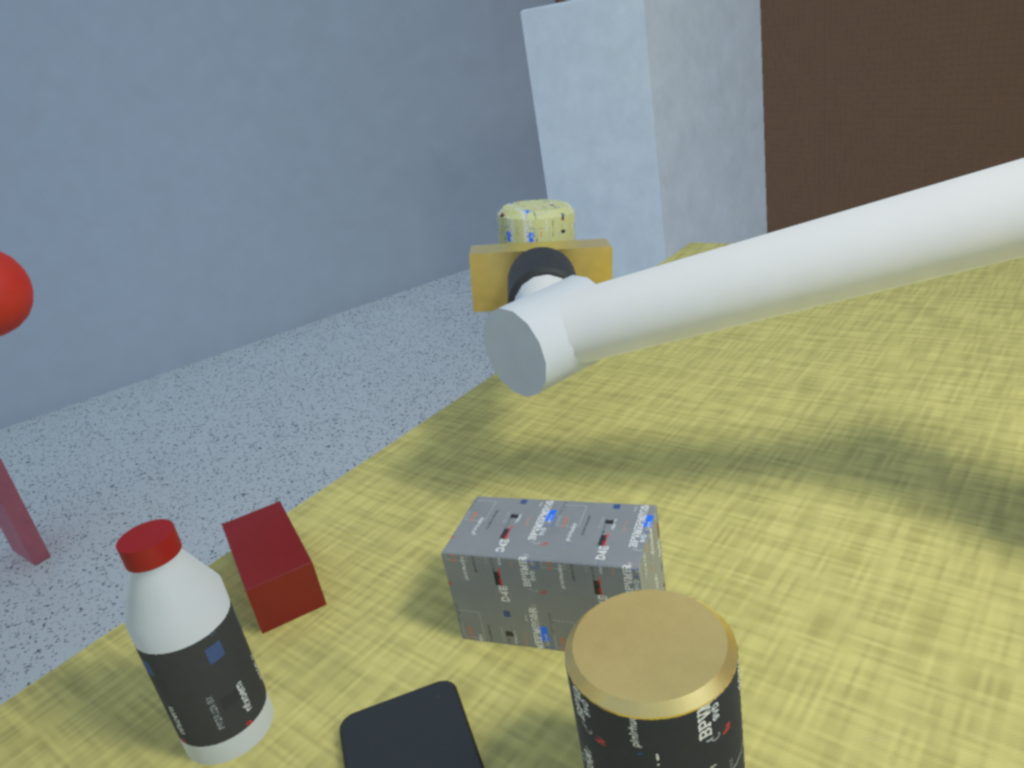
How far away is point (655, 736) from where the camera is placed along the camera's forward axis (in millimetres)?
309

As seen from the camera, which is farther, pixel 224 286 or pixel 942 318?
pixel 224 286

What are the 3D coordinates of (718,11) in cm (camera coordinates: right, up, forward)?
(43.5, 78.5, 164.3)

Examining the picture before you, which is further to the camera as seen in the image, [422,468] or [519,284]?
[422,468]

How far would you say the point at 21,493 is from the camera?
8.593 ft

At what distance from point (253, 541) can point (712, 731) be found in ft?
1.280

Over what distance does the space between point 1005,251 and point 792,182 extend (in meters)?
3.024

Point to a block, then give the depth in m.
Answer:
(273, 566), 0.555 m

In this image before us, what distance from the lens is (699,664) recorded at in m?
0.319

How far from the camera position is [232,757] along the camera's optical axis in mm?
455

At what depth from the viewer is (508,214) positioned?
0.740m

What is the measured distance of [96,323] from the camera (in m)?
3.274

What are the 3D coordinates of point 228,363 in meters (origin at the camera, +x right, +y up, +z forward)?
(-1.254, 0.091, 3.450)

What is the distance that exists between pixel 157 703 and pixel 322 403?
2421 mm

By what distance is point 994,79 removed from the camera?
7.965 feet

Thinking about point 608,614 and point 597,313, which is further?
point 597,313

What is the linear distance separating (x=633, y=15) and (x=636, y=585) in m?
1.279

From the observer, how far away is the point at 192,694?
431mm
